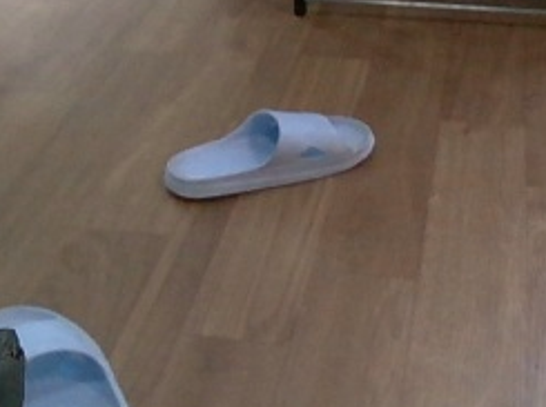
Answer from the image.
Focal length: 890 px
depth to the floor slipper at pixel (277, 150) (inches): 39.2
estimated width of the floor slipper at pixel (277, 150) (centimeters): 9.2
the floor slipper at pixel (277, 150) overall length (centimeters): 24.1
